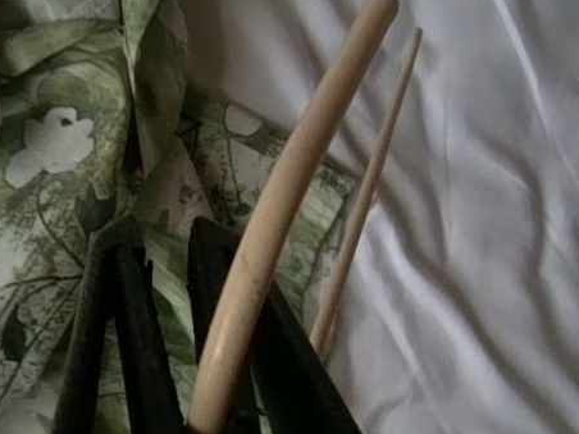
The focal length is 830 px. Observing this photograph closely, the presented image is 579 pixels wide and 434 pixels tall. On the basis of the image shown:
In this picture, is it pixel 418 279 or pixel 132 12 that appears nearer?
pixel 132 12

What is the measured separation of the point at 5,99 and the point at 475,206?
0.274m

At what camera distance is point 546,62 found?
50.9 cm

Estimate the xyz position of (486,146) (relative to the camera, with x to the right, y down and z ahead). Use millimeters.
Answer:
(106, -38, 502)

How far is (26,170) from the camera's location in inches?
14.55

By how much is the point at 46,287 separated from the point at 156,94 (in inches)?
4.23

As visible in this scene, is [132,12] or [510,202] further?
[510,202]

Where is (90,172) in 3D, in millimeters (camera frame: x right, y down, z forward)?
(-89, -20, 361)

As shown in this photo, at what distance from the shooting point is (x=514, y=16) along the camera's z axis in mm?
498

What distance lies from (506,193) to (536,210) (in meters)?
0.023

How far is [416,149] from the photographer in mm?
485

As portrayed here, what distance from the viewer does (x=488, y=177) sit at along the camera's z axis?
1.655 ft

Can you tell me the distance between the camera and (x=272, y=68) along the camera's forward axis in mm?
446

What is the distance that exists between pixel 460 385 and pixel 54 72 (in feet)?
0.985

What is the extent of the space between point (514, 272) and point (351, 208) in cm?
11.7

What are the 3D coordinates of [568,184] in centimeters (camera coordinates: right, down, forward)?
(15.7, -1.7, 52.6)

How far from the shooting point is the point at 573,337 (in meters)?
0.540

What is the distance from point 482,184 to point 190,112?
0.177 meters

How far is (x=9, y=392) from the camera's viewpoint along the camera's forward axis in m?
0.346

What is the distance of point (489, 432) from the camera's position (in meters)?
0.523

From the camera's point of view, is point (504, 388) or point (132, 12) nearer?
point (132, 12)
